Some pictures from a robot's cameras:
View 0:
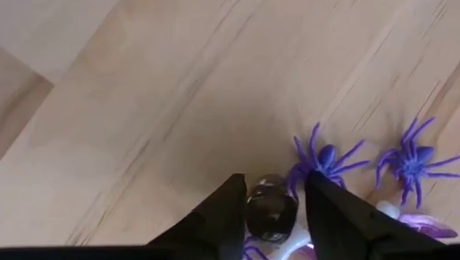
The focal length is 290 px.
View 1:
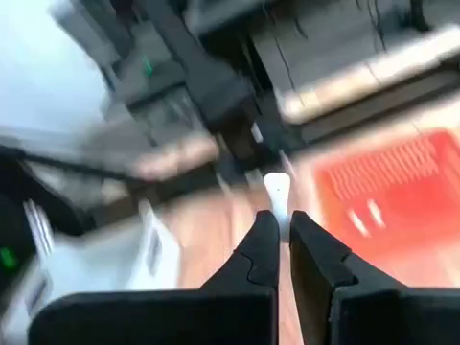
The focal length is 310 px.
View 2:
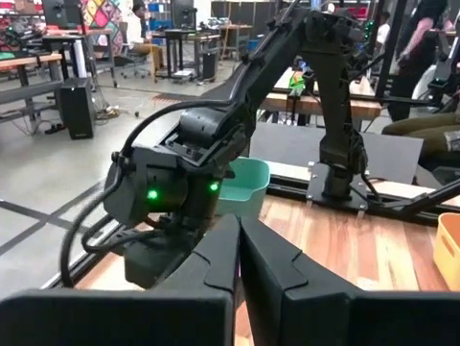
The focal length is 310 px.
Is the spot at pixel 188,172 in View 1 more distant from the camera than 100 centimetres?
no
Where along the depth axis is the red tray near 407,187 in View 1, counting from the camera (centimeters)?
34.3 centimetres
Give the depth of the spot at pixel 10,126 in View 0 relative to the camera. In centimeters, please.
10.9 centimetres
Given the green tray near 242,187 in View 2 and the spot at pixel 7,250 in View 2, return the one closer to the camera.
the green tray near 242,187 in View 2
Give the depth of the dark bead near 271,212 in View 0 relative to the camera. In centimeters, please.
9.0 centimetres
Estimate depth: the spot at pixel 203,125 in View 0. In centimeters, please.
10.8 centimetres
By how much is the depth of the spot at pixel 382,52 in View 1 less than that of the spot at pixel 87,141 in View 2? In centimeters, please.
137.4 centimetres
